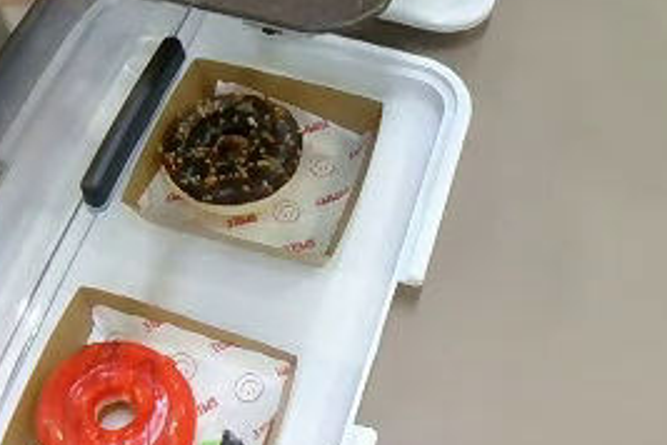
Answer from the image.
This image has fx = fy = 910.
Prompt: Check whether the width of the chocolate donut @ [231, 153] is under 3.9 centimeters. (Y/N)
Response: N.

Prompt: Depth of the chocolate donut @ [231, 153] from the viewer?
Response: 59.1 centimeters.

